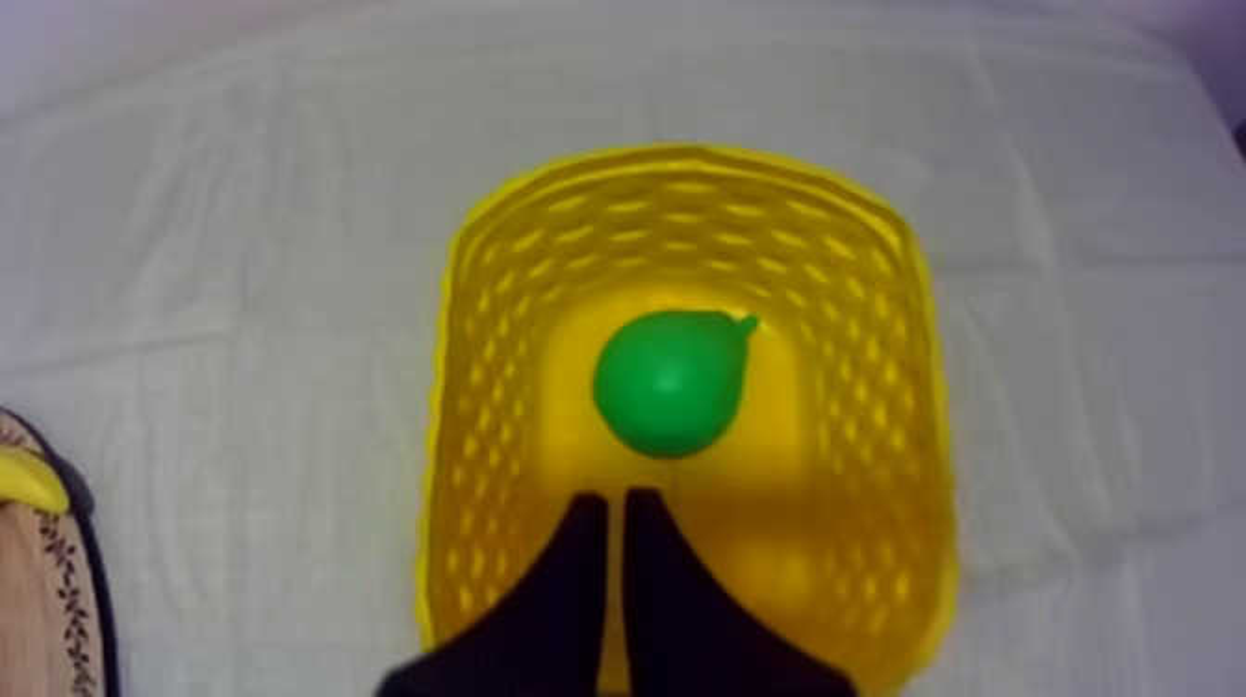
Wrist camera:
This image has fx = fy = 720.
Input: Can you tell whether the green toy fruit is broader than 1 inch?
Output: Yes
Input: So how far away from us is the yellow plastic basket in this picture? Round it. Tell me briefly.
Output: Roughly 12 inches.
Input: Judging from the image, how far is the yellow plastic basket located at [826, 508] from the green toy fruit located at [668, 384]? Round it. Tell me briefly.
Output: roughly 4 inches
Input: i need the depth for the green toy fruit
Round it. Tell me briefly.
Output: Looks like 11 inches.
